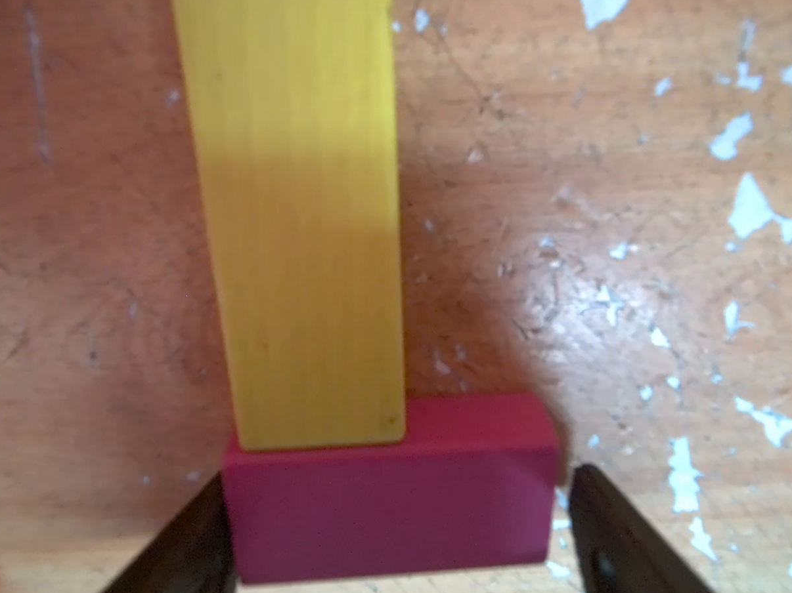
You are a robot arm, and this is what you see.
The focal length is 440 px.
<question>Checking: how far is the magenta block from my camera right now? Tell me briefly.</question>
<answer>That's 80 millimeters.</answer>
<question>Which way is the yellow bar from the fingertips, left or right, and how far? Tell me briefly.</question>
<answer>15 millimeters to the left or so.</answer>
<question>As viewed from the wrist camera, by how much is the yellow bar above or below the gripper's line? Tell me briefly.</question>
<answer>Approximately 70 millimeters up.</answer>
